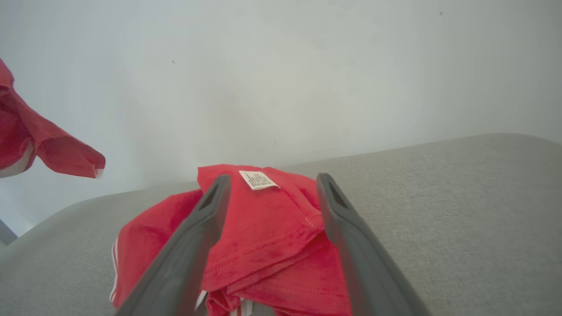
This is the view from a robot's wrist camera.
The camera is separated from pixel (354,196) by 27.5 centimeters.
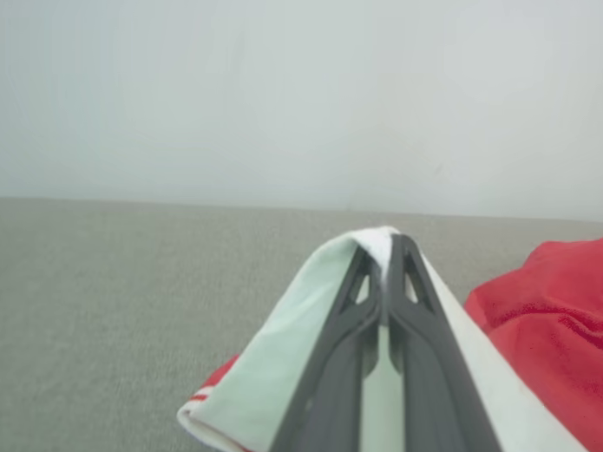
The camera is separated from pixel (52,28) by 49.8 centimeters.
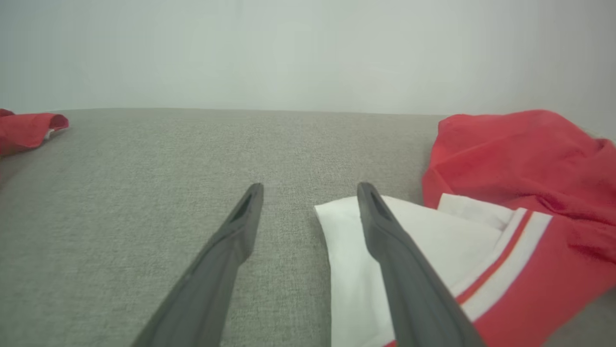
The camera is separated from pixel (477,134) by 20.7 centimeters.
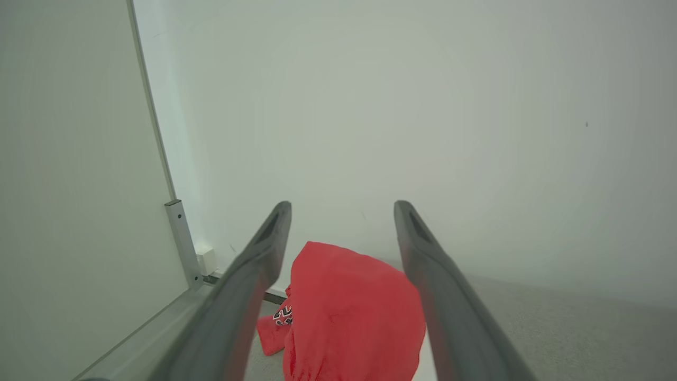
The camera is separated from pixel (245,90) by 67.2 centimeters.
